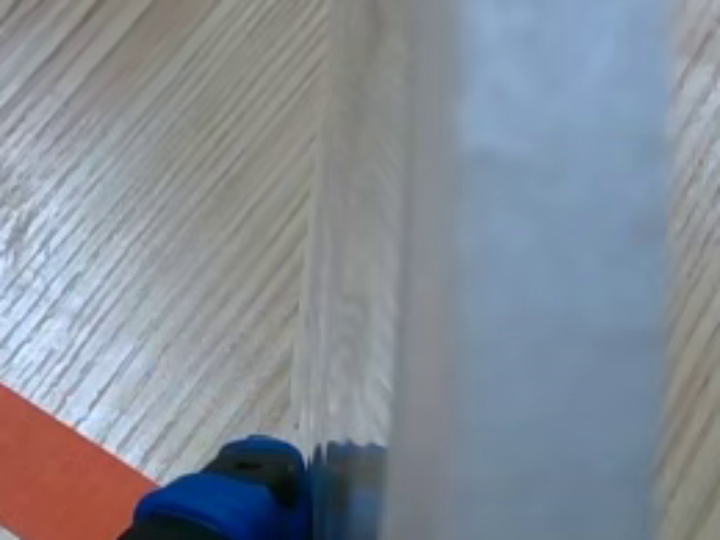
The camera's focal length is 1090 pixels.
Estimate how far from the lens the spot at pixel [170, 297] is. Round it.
~19 centimetres.
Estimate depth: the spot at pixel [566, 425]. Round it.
~7 centimetres.
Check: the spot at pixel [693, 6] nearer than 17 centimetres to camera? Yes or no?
No.
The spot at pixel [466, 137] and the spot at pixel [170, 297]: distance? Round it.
~13 centimetres.
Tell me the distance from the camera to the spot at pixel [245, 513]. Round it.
~13 centimetres.
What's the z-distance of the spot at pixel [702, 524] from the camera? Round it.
~18 centimetres.
